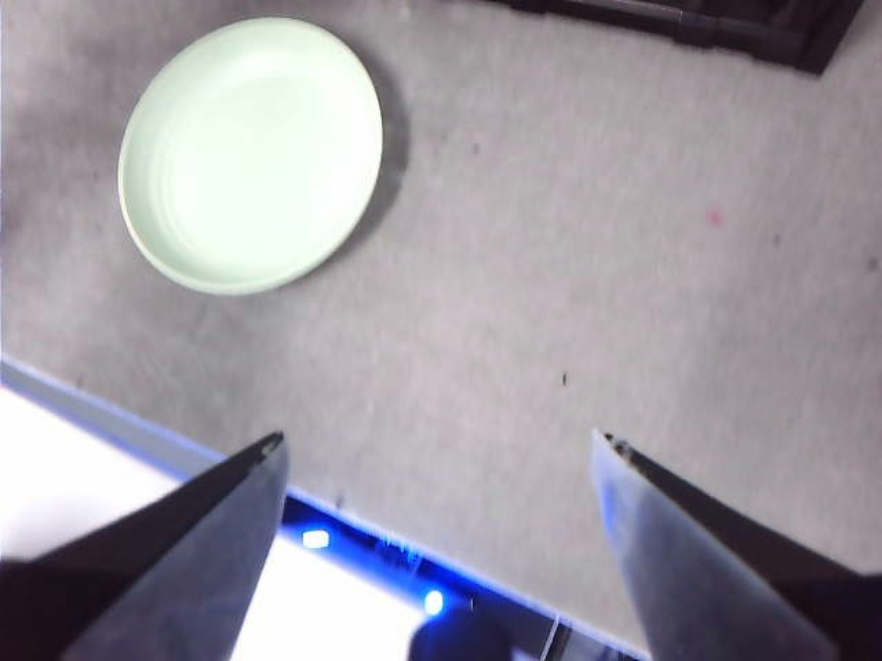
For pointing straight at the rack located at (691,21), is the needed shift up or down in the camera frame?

up

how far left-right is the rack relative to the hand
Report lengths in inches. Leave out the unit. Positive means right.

5.8

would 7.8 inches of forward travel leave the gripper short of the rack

Yes

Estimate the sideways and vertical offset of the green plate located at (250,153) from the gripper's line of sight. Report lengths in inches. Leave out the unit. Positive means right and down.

(-5.8, -1.1)

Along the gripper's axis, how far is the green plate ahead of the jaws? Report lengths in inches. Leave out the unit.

14.1

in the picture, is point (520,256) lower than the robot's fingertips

No

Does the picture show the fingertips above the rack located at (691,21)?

No

